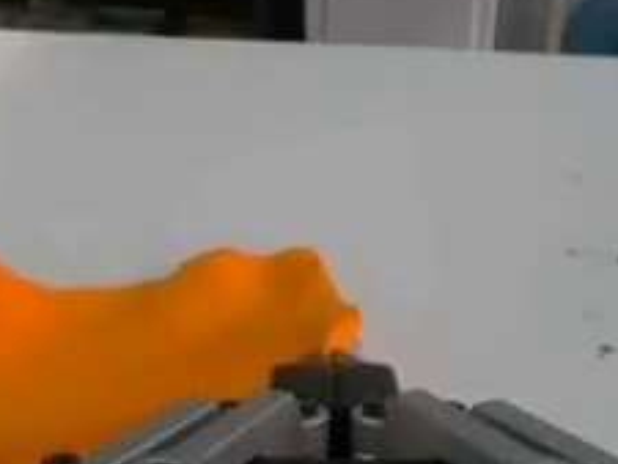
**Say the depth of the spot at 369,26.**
1415 mm.

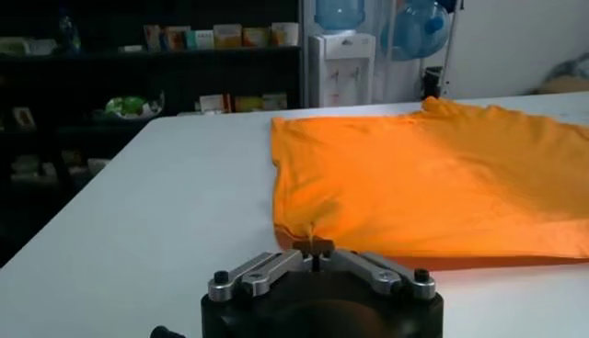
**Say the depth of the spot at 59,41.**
1583 mm.

